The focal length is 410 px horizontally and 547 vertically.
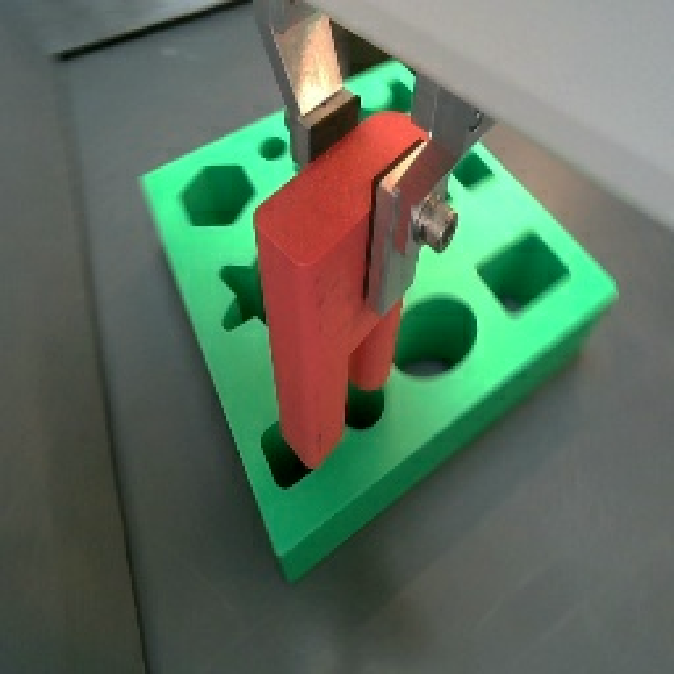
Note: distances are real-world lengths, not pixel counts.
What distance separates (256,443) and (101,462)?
104 mm

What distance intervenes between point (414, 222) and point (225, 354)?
0.485 feet

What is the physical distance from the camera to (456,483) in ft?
0.813

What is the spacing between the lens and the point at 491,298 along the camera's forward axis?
0.802 feet

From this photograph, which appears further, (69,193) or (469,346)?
(69,193)

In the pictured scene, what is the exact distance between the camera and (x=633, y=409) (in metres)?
0.267

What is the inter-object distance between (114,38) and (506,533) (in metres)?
0.554

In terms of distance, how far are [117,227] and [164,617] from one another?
240 millimetres

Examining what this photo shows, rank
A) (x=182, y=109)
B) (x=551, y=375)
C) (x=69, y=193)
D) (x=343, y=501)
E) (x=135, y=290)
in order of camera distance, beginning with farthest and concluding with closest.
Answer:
(x=182, y=109), (x=69, y=193), (x=135, y=290), (x=551, y=375), (x=343, y=501)

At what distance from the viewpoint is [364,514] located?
22.0cm

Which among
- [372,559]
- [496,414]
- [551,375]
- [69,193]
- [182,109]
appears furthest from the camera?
[182,109]

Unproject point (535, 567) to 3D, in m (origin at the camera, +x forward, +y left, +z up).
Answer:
(0.227, -0.115, -0.095)

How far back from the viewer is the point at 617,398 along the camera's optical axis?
0.270 metres

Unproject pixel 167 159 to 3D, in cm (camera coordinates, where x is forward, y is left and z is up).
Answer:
(38.4, 15.1, 12.7)

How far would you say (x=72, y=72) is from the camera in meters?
0.451

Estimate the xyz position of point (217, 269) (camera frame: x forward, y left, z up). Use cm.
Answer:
(25.7, 7.0, 3.3)

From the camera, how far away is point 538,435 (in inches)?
10.23

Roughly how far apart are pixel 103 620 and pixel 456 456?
20.2 cm

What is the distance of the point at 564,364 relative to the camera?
0.281 metres

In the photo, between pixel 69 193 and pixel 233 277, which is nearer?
pixel 233 277

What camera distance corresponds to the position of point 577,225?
0.340m

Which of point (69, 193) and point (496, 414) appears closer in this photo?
point (496, 414)

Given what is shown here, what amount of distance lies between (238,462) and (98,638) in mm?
95
